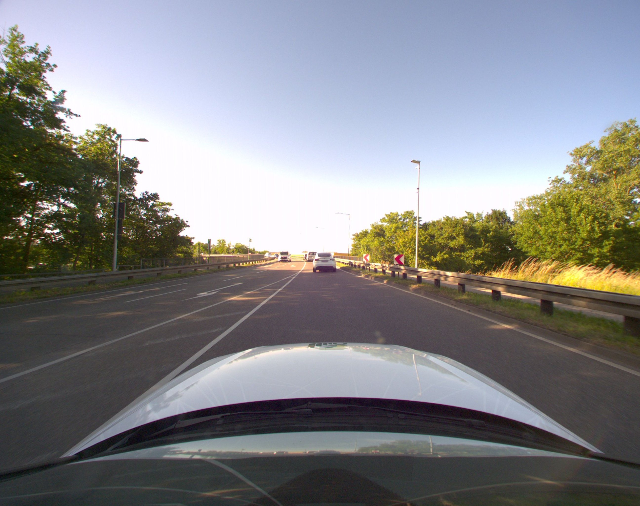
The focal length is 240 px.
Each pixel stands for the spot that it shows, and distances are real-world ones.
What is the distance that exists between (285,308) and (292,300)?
104 centimetres

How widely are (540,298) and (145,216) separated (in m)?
23.0

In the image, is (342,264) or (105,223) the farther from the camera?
(342,264)

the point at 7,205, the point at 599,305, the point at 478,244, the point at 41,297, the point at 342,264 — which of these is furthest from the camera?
the point at 478,244

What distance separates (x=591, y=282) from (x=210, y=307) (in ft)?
46.9

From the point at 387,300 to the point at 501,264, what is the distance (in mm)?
45890

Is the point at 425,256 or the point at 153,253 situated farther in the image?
the point at 425,256

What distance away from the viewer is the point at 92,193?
11.4 m

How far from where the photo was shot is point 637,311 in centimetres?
349

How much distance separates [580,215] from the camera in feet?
102

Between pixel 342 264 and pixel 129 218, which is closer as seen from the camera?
pixel 129 218

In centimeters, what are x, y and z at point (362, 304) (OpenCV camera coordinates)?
(112, 155, 715)

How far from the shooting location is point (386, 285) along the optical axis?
36.1ft

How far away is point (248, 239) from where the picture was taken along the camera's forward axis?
1258 inches

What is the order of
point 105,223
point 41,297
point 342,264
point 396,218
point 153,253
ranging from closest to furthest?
1. point 41,297
2. point 105,223
3. point 153,253
4. point 342,264
5. point 396,218

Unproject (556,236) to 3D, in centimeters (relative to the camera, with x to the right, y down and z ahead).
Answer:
(3163, -202, 3269)

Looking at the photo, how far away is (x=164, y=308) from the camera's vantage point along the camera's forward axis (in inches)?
277

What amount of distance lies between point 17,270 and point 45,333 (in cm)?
1190

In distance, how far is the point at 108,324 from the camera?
5.49 m

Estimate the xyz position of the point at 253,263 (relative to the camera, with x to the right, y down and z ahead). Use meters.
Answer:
(-10.09, 1.75, 33.97)

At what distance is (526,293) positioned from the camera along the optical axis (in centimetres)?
525

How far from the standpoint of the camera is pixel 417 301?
294 inches

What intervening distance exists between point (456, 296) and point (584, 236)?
35.4 metres
